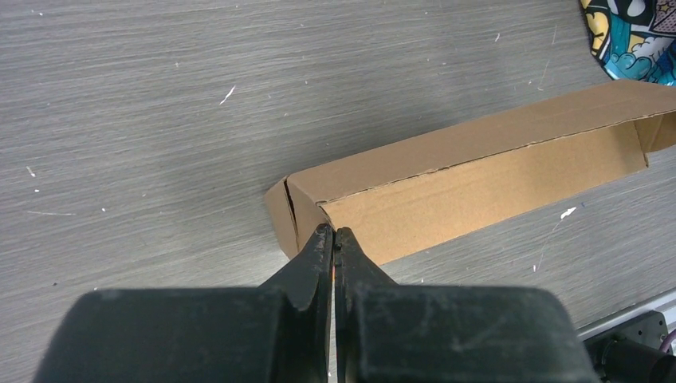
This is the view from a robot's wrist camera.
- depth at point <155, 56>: 13.2 in
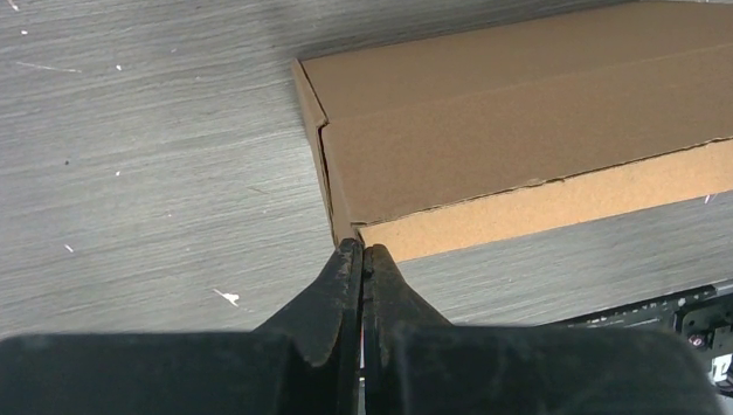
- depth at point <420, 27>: 13.6 in
